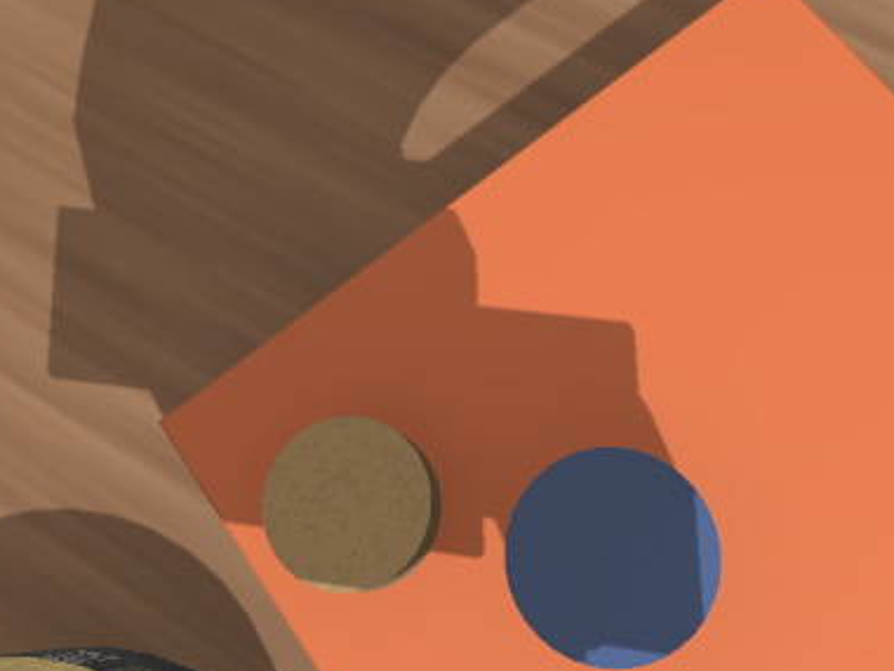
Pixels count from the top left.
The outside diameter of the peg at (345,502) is 2.4 cm.
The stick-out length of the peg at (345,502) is 0.9 cm.
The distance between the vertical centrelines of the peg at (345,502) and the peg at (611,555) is 3.8 cm.
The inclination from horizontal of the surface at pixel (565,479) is 0°.
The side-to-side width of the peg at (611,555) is 2.7 cm.
